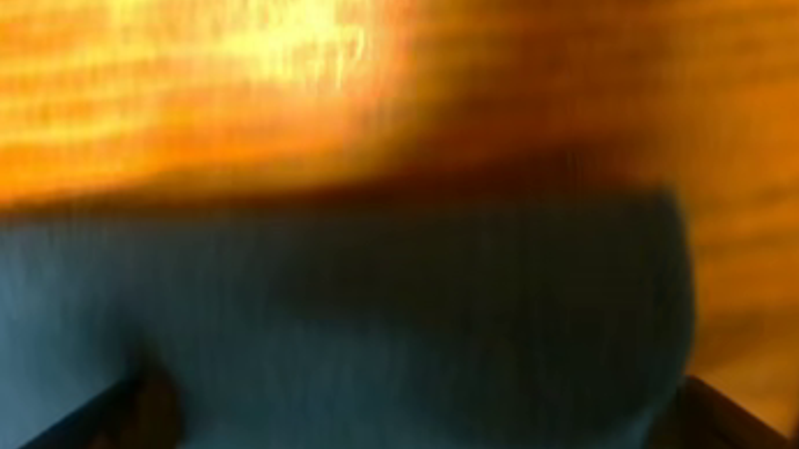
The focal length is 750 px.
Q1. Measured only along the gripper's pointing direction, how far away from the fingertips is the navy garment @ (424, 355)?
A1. 0.6 centimetres

